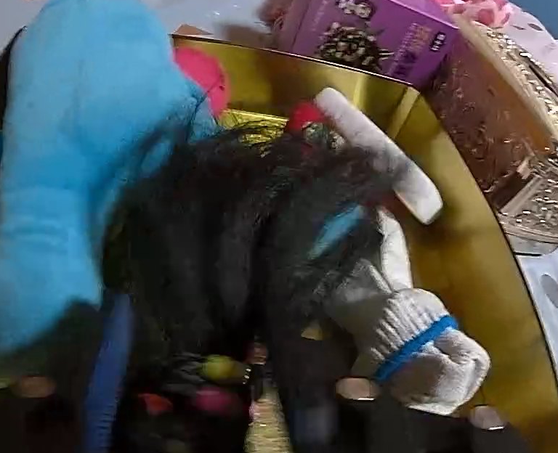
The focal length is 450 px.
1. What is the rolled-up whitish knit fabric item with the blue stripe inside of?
It is inside the gold-coloured container.
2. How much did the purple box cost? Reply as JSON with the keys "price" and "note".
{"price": null, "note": "The photo doesn't show what the purple box cost, so I can't tell."}
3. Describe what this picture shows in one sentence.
A shiny gold container holds a jumble of items, including a large soft blue object, a mass of black hair-like strands and a whitish knit item with a blue stripe, with a purple box and an ornate metallic box just outside it.
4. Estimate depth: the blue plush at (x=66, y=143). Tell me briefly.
About 14.3 cm from the camera.
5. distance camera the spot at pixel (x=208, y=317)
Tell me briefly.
I'd estimate 11.6 cm.
